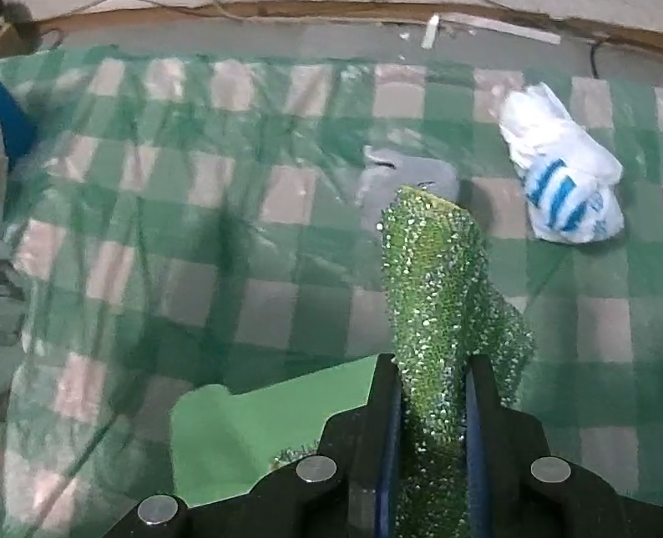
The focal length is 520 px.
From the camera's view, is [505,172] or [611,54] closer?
[505,172]

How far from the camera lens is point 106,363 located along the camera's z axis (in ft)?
0.88

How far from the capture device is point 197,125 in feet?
1.03

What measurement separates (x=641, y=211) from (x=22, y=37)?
1.37 metres

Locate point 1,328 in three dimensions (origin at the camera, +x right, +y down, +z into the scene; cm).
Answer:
(-12.8, 2.4, 16.8)

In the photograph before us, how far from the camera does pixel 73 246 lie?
0.29 meters

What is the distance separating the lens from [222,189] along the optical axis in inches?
11.80

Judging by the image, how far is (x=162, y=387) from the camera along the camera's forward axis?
0.860ft

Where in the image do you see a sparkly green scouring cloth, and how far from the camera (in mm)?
(442,287), 105 mm

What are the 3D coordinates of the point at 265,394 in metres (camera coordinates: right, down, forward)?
(-0.035, 0.063, 0.254)

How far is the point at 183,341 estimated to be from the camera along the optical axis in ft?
0.89

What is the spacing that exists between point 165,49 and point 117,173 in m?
0.74

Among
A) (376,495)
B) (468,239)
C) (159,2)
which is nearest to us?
(376,495)

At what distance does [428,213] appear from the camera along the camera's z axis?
108 mm

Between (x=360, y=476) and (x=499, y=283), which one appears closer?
(x=360, y=476)

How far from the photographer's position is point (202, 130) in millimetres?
313

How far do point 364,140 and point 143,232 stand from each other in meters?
0.14

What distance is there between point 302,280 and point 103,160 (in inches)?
6.38
